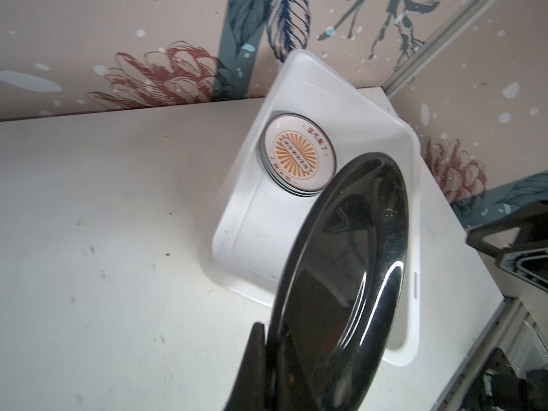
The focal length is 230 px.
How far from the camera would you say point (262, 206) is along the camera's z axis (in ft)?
1.479

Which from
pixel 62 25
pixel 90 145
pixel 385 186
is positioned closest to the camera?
pixel 385 186

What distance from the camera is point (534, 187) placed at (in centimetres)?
60.5

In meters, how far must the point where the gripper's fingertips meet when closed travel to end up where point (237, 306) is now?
0.306

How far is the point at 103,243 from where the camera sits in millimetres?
330

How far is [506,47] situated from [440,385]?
751mm

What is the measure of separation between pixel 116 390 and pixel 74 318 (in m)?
0.100

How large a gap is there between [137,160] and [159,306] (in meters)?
0.224

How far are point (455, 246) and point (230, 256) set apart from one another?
2.111 feet

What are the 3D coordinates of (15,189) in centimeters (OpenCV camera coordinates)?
(-35.5, -2.0, 30.8)

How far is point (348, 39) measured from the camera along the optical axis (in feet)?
1.791

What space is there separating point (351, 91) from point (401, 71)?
1.499ft

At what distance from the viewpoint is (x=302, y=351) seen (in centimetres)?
12.5

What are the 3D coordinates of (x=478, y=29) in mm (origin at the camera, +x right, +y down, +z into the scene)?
(535, -430, 609)

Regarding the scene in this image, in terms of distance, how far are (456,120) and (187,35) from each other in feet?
2.499

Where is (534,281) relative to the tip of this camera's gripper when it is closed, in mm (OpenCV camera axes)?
(223, 11, 107)

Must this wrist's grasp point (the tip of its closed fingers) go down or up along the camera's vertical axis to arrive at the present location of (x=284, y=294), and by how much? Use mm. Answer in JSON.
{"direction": "up", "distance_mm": 19}

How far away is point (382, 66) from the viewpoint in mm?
718

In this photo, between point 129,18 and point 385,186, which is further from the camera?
point 129,18

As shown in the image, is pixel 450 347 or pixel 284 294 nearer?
pixel 284 294

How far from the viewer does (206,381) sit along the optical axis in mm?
329

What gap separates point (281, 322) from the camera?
84 millimetres

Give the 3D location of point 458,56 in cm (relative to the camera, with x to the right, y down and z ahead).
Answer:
(52.0, -39.4, 65.7)

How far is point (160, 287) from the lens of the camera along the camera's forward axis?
0.342m

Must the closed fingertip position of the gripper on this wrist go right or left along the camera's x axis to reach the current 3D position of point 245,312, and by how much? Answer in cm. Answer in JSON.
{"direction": "left", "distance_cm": 4.5}

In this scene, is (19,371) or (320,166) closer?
(19,371)

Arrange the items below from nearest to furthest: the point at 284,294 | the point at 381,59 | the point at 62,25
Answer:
the point at 284,294 → the point at 62,25 → the point at 381,59
